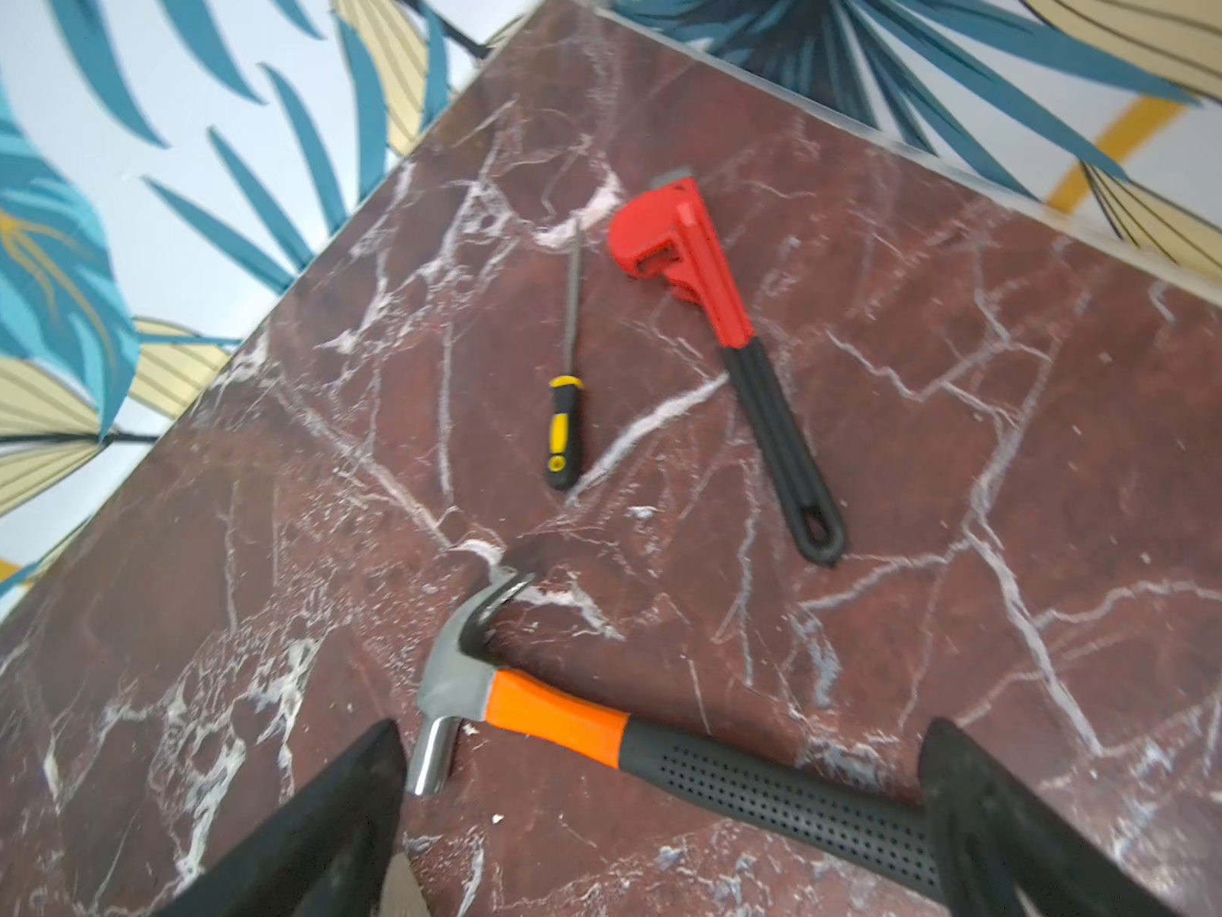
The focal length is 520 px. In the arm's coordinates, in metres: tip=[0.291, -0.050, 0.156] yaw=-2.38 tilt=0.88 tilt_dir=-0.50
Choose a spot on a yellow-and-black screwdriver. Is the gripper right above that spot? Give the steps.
Yellow-and-black screwdriver: at (563, 429)
Where the gripper would land: (776, 699)
Error right in the picture: about -0.103 m
Error up in the picture: about 0.124 m
Picture right, in the arm's axes = (cos(yaw), sin(yaw)) = (cos(-2.38), sin(-2.38)) = (-0.724, -0.690)
Picture up, in the arm's axes = (-sin(yaw), cos(yaw)) = (0.690, -0.724)
Move = error right * picture right + error up * picture up = -0.103 * (-0.724, -0.690) + 0.124 * (0.690, -0.724) = (0.160, -0.019) m
New position = tip + move = (0.291, -0.050) + (0.160, -0.019) = (0.451, -0.069) m
Distance to move = sqrt(0.160^2 + (-0.019)^2) = 0.161 m
Lined up (within 0.02 m)? 0.161 >= 0.02, so no
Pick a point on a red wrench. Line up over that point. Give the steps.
Red wrench: at (683, 246)
Where the gripper would land: (776, 699)
Error right in the picture: about -0.030 m
Error up in the picture: about 0.210 m
Picture right, in the arm's axes = (cos(yaw), sin(yaw)) = (cos(-2.38), sin(-2.38)) = (-0.724, -0.690)
Picture up, in the arm's axes = (-sin(yaw), cos(yaw)) = (0.690, -0.724)
Move = error right * picture right + error up * picture up = -0.030 * (-0.724, -0.690) + 0.210 * (0.690, -0.724) = (0.167, -0.131) m
New position = tip + move = (0.291, -0.050) + (0.167, -0.131) = (0.458, -0.181) m
Distance to move = sqrt(0.167^2 + (-0.131)^2) = 0.212 m
Lined up before the move (within 0.02 m)? 0.212 >= 0.02, so no
